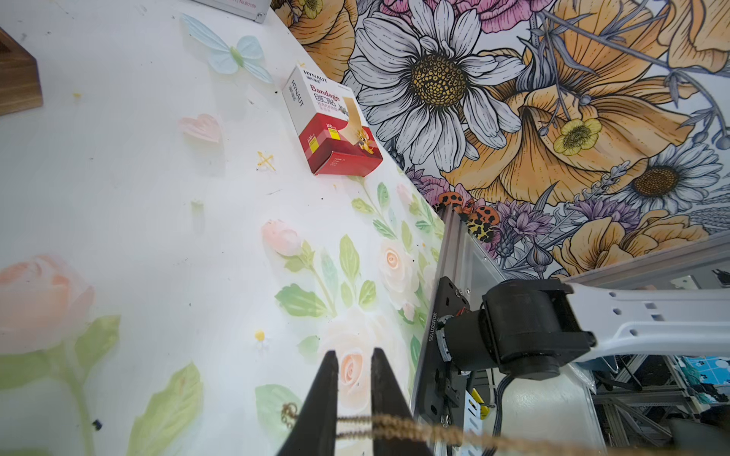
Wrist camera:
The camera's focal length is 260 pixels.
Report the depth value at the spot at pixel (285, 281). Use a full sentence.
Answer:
Measured from the camera, the spot at pixel (285, 281) is 244 mm away.
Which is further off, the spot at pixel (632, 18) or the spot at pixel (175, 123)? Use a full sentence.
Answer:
Ranking the spot at pixel (632, 18) and the spot at pixel (175, 123) by depth, the farther comes out as the spot at pixel (632, 18).
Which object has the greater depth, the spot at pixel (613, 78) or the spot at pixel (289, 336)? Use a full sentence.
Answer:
In this photo, of the spot at pixel (613, 78) and the spot at pixel (289, 336), the more distant one is the spot at pixel (613, 78).
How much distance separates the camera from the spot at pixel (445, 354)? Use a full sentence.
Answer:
Relative to the camera, the spot at pixel (445, 354) sits at a depth of 322 mm.
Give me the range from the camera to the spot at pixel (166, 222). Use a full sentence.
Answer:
The range from the camera to the spot at pixel (166, 222) is 201 mm.
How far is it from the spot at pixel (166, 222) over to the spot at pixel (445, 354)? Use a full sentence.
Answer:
Measured in 3D, the distance from the spot at pixel (166, 222) to the spot at pixel (445, 354) is 327 mm.
